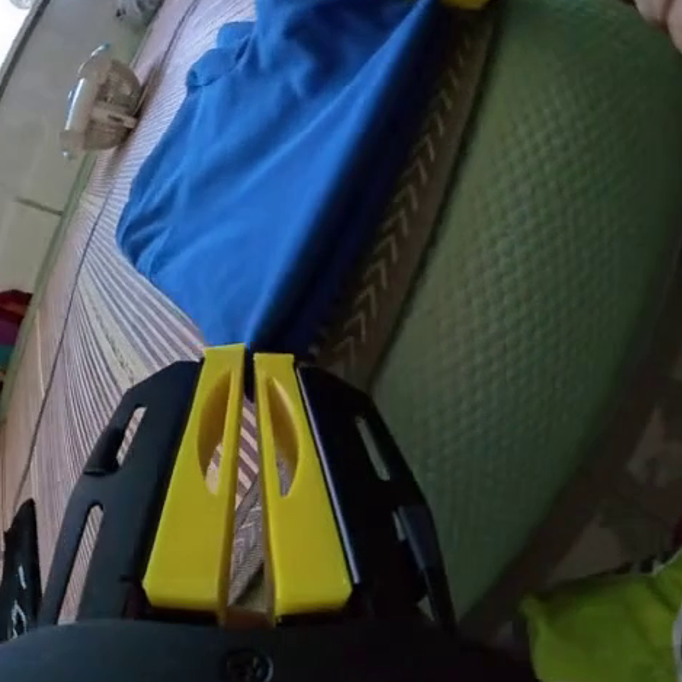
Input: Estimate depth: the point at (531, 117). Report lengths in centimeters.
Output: About 26.1 cm.
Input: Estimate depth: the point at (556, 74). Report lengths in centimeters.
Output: About 25.6 cm.
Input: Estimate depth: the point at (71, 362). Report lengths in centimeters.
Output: About 91.0 cm.
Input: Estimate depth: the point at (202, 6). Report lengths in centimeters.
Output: About 100.4 cm.
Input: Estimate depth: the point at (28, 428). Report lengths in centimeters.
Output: About 133.0 cm.
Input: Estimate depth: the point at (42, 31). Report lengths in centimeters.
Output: About 199.1 cm.
